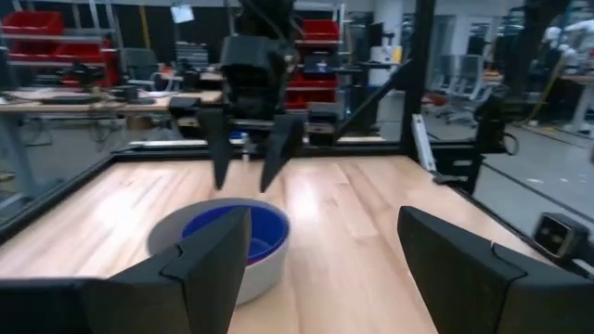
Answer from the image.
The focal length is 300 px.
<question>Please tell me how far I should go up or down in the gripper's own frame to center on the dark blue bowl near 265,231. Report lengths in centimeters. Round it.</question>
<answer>The gripper should go 15 centimeters down.</answer>
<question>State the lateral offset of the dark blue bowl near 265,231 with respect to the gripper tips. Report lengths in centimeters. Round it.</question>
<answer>Approximately 5 centimeters left.</answer>
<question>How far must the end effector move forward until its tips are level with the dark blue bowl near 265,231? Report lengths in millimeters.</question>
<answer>233 millimeters from the fingertips.</answer>
